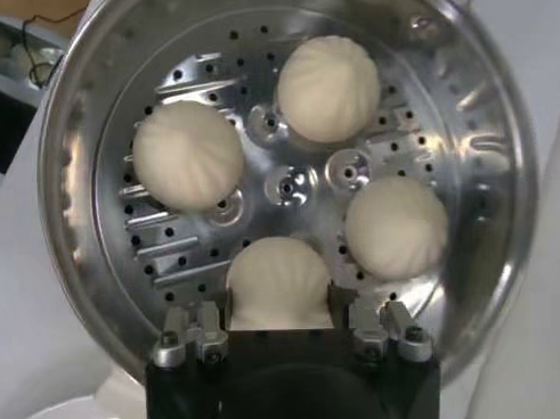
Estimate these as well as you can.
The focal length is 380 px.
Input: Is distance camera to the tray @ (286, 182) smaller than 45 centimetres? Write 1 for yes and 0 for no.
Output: 1
